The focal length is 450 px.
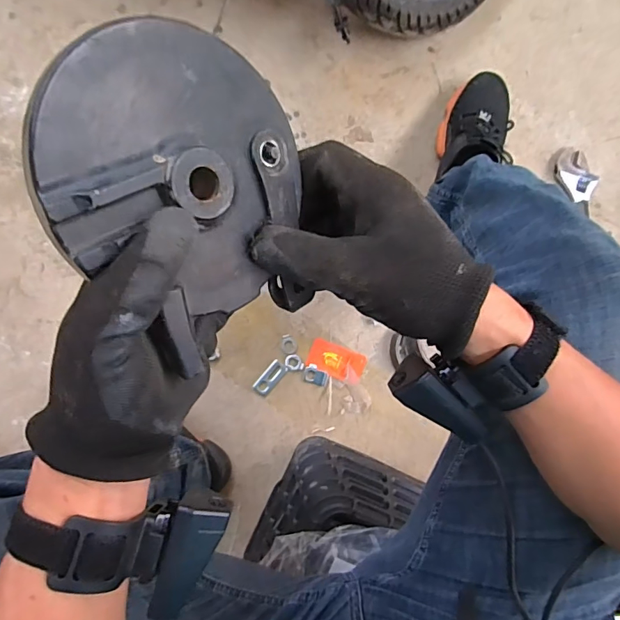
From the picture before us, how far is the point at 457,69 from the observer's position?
2.536 ft

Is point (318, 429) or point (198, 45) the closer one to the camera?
point (198, 45)

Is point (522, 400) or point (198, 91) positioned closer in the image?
point (198, 91)

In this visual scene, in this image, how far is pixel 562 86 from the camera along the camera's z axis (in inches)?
30.98

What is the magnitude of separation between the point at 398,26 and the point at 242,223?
23.89 inches

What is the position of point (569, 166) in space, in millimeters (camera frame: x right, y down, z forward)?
(438, -237, 769)

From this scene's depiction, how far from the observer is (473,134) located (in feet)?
2.144

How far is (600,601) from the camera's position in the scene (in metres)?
0.326

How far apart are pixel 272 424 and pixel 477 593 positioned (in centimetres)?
42.9

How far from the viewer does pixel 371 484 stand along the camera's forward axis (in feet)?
1.978

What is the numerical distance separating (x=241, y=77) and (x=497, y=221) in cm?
34.8

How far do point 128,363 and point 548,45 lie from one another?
890 mm

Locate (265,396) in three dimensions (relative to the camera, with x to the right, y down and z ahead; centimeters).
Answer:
(-7.0, 14.1, 72.0)

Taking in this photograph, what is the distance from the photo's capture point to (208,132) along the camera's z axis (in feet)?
0.730

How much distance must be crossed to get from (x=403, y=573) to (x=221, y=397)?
1.325 ft

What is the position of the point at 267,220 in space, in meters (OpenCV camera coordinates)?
(-0.022, -0.046, 0.251)

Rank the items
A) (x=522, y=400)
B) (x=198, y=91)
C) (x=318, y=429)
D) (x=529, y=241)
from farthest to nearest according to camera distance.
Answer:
(x=318, y=429) → (x=529, y=241) → (x=522, y=400) → (x=198, y=91)

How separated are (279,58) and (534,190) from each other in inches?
18.45

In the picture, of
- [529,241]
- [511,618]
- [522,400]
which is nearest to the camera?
[522,400]

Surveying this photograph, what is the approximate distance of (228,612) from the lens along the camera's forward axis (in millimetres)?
346

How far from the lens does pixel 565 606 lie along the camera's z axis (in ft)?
1.068

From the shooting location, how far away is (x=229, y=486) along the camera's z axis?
27.66 inches

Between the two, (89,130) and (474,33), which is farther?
(474,33)
